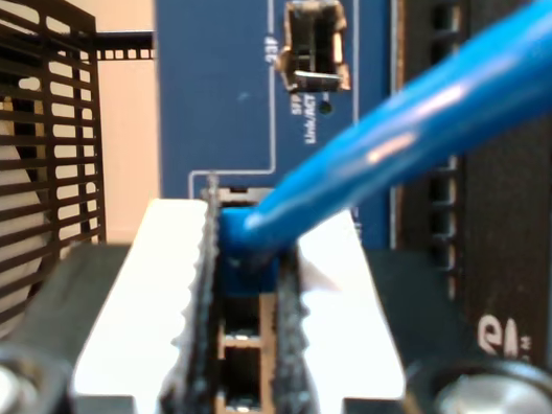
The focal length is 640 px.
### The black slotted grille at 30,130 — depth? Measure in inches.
about 16.0 inches

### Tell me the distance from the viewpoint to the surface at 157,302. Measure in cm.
about 7.9 centimetres

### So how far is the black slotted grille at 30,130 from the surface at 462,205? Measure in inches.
about 14.0 inches

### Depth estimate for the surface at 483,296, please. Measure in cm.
about 10.8 centimetres

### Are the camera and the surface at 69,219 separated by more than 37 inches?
no

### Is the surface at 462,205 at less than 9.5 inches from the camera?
yes

